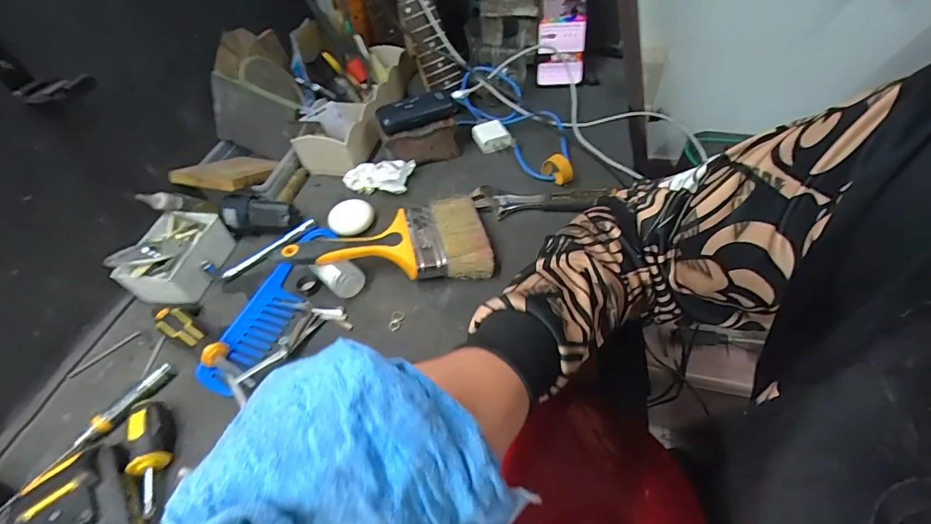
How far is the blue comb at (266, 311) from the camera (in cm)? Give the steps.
Opposite edges: (335, 233), (208, 390)
Actual span parallel to the image plane ≈ 22.6 cm
Span in the image = √((335 - 208)² + (390 - 233)²) = 202 px
Focal length ≈ 420 px
Depth = focal length · actual span / span in the image = 420 · 22.6 / 202 = 47.0 cm
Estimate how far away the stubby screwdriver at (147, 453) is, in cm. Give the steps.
Opposite edges: (151, 400), (149, 520)
Actual span parallel to the image plane ≈ 10.4 cm
Span in the image = √((151 - 149)² + (520 - 400)²) = 120 px
Depth = focal length · actual span / span in the image = 420 · 10.4 / 120 = 36.4 cm
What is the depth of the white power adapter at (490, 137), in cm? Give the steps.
Opposite edges: (475, 143), (508, 130)
Actual span parallel to the image plane ≈ 5.1 cm
Span in the image = √((508 - 475)² + (143 - 130)²) = 35 px
Depth = focal length · actual span / span in the image = 420 · 5.1 / 35 = 61.2 cm
